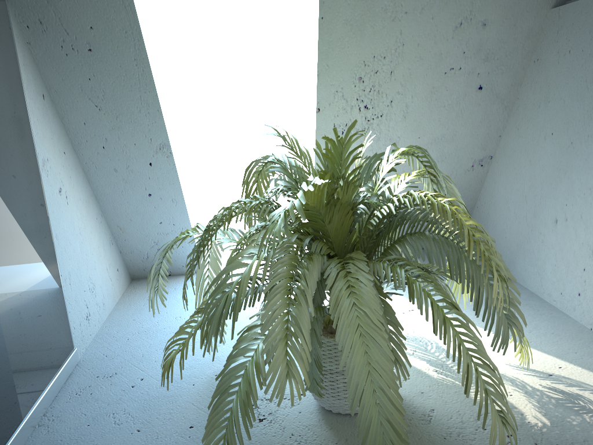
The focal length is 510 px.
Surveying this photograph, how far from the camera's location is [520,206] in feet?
7.98

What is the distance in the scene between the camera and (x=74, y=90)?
206cm

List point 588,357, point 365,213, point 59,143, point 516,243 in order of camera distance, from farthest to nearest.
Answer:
point 516,243 → point 59,143 → point 588,357 → point 365,213

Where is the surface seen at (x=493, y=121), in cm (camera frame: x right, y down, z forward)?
(94, -48, 246)

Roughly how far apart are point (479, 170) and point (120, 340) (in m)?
1.96

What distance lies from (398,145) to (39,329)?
173 centimetres

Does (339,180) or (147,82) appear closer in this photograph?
(339,180)

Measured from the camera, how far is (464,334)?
122 cm

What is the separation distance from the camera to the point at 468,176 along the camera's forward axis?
8.97ft

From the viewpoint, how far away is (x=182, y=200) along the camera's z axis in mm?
2606

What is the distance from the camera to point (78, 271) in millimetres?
2185

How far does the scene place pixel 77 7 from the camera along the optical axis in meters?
1.81

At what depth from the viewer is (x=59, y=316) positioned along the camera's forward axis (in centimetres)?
194

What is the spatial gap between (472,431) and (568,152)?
1.18 meters

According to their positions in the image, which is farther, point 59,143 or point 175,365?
point 59,143

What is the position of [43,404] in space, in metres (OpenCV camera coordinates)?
(-0.85, 0.61, 1.72)

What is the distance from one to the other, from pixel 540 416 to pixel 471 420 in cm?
20

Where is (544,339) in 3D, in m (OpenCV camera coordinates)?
(0.94, 0.44, 1.95)

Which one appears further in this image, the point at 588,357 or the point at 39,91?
the point at 39,91

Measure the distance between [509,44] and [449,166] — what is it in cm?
69

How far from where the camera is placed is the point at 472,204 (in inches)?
115

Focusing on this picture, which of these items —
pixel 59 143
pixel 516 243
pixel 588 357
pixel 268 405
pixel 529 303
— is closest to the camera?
pixel 268 405

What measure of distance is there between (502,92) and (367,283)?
5.02 ft
